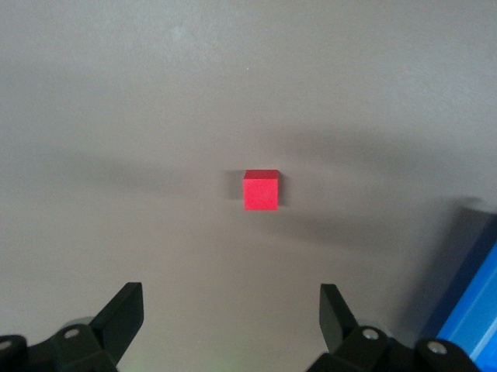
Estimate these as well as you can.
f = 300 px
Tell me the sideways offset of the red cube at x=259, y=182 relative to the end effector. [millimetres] 19mm to the right
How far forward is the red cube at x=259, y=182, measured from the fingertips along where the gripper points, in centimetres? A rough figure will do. 15cm
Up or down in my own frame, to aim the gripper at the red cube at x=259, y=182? up
